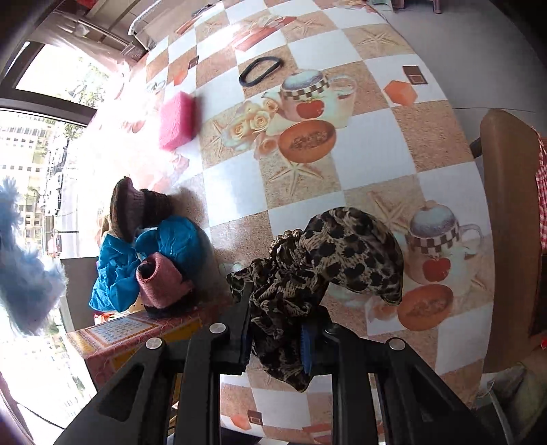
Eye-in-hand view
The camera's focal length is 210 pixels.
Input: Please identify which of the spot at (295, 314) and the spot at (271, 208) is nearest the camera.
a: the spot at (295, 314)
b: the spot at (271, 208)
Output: a: the spot at (295, 314)
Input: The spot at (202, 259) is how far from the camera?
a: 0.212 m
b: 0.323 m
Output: a: 0.212 m
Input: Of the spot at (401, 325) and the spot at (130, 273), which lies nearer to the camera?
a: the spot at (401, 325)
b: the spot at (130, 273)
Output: a: the spot at (401, 325)
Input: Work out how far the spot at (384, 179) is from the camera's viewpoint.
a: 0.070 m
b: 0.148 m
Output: b: 0.148 m
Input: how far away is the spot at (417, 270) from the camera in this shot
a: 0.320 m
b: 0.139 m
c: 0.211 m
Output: b: 0.139 m
